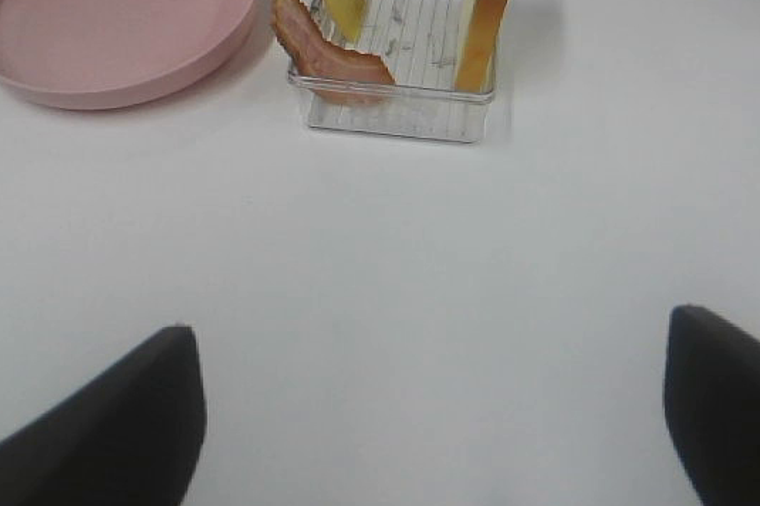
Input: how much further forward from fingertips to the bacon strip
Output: 0.367 m
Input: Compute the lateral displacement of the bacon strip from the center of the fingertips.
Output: left: 0.062 m
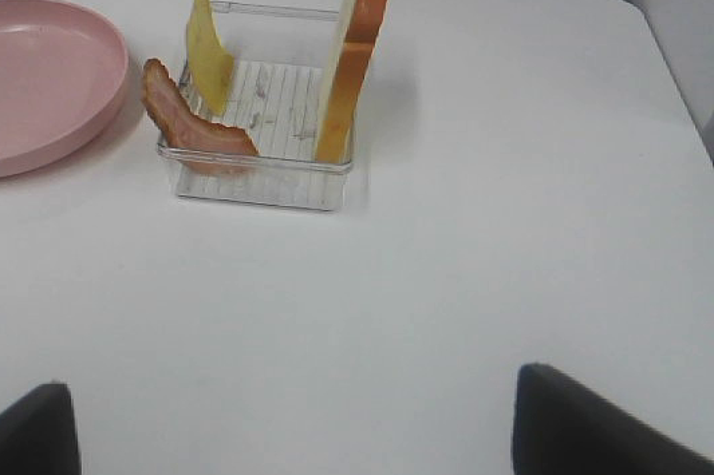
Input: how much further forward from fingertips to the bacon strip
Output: 0.366 m
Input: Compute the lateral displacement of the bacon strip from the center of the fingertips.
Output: left: 0.062 m
